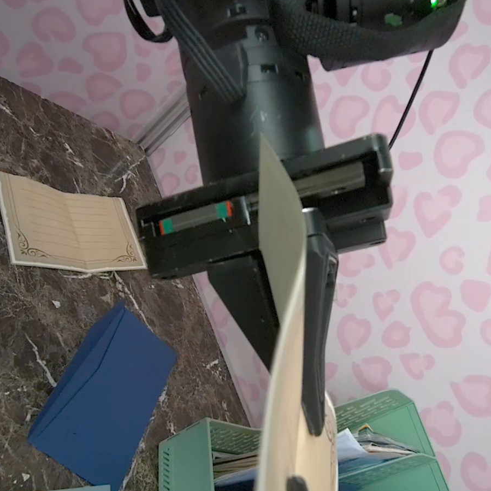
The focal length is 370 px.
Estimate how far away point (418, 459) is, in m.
0.492
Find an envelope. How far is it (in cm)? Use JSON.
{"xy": [91, 424], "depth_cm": 42.2}
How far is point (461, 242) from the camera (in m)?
0.569
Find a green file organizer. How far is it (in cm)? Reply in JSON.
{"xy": [404, 483], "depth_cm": 53.0}
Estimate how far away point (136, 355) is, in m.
0.523
